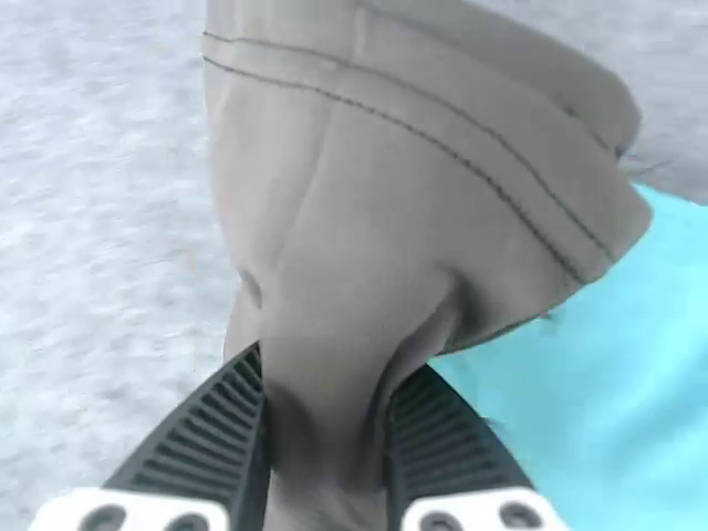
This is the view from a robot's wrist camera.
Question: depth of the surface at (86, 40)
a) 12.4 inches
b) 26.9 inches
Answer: a) 12.4 inches

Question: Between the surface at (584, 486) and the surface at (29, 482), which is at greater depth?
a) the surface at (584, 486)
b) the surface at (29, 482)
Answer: b) the surface at (29, 482)

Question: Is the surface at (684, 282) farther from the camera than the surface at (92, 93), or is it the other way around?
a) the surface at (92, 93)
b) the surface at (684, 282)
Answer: a) the surface at (92, 93)

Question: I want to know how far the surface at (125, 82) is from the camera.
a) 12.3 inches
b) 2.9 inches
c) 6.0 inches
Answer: a) 12.3 inches

